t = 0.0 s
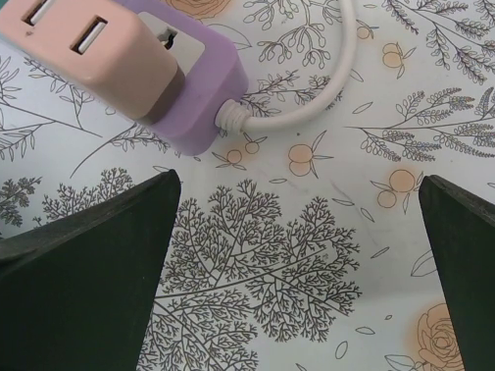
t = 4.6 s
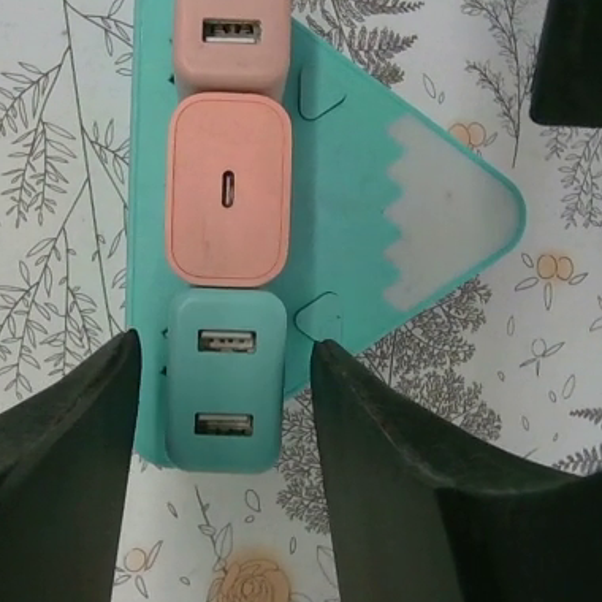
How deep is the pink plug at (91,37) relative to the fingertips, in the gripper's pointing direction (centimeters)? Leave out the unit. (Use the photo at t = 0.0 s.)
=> 0.9
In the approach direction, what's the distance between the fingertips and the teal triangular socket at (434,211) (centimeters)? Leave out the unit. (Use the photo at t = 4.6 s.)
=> 5.1
